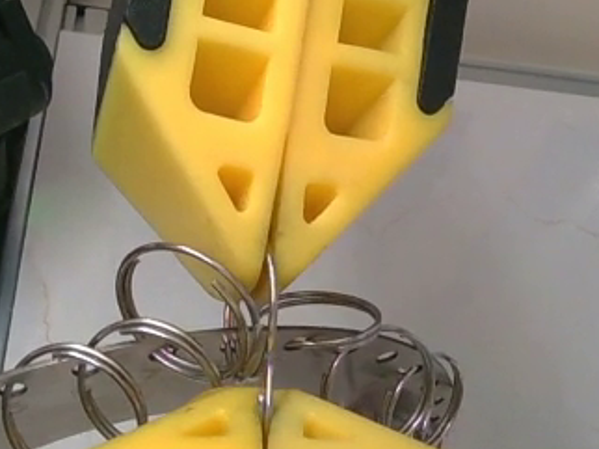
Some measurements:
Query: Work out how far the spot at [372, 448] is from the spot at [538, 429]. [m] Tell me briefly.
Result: The spot at [538, 429] lies at a distance from the spot at [372, 448] of about 0.434m.
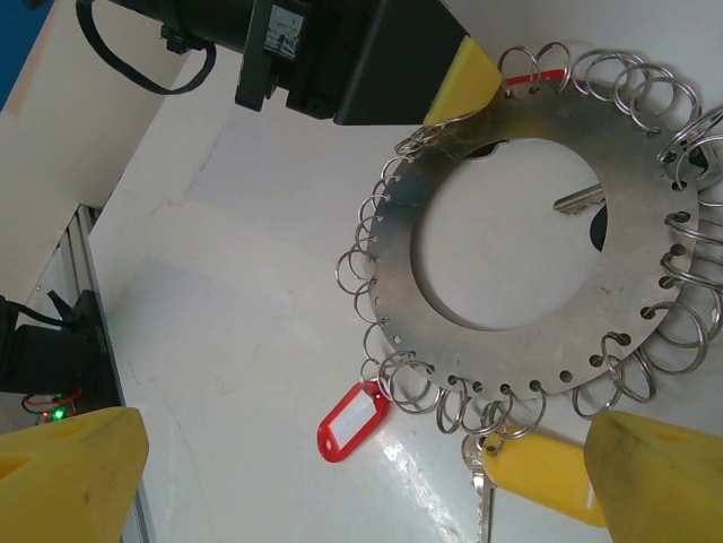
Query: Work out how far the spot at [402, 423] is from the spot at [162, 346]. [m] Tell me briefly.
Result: The spot at [162, 346] lies at a distance from the spot at [402, 423] of about 0.246m.
